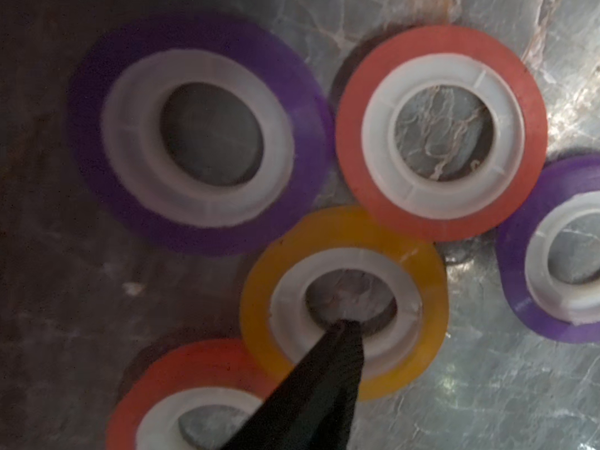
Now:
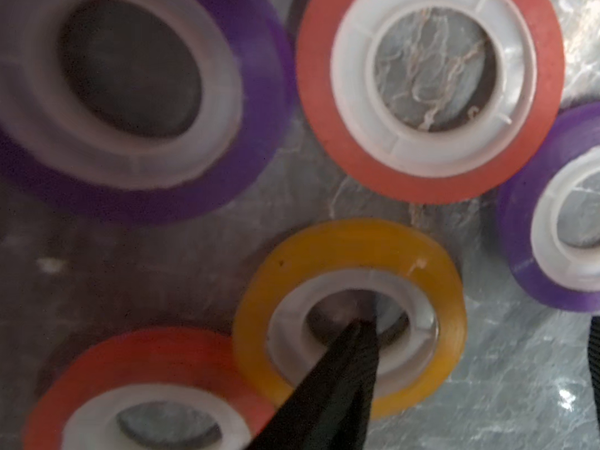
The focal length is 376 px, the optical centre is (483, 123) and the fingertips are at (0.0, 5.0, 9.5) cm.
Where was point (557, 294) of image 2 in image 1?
[552, 327]
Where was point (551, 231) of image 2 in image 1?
[543, 267]
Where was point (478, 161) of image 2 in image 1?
[478, 206]
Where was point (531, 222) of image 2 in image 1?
[524, 258]
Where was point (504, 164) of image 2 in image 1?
[500, 207]
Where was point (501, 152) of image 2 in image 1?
[498, 197]
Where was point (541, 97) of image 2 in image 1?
[529, 152]
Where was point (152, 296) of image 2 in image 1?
[208, 315]
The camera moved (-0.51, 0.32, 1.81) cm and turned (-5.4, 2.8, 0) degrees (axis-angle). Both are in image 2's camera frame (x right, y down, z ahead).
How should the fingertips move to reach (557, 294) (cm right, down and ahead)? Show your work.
In image 1: (552, 327)
Lens distortion: small
Corrected for the turn = (552, 327) rotated by (5.4, -2.8, 0) degrees = (531, 282)
Disparity in x = 531 - 557 = -26 px
Pixels from centre = 531 - 483 = 48 px
Depth = (focal length × move right - pixels from centre × move ahead) / disparity = (376 × (-0.51) - 48 × 1.81) / (-26) = (-191.76 - 86.88) / (-26) = -278.64 / (-26) = 10.7 cm
Right of the camera ≈ 2.1 cm
Down from the camera ≈ 4.6 cm
Offset = (right, down, depth) - fingertips = (2.1, 4.6, 10.7) - (0.0, 5.0, 9.5) = (2.1, -0.4, 1.2) cm
Is that point where the fingertips would close? maybe
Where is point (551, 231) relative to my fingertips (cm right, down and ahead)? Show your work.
In image 1: (543, 267)
Lens distortion: small
Corrected for the turn = (543, 267) rotated by (5.4, -2.8, 0) degrees = (523, 227)
Disparity in x = 523 - 551 = -28 px
Pixels from centre = 523 - 483 = 40 px
Depth = (focal length × move right - pixels from centre × move ahead) / disparity = (376 × (-0.51) - 40 × 1.81) / (-28) = (-191.76 - 72.4) / (-28) = -264.16 / (-28) = 9.4 cm
Right of the camera ≈ 1.7 cm
Down from the camera ≈ 2.5 cm
Offset = (right, down, depth) - fingertips = (1.7, 2.5, 9.4) - (0.0, 5.0, 9.5) = (1.7, -2.5, -0.1) cm
Is that point where the fingertips would close? no
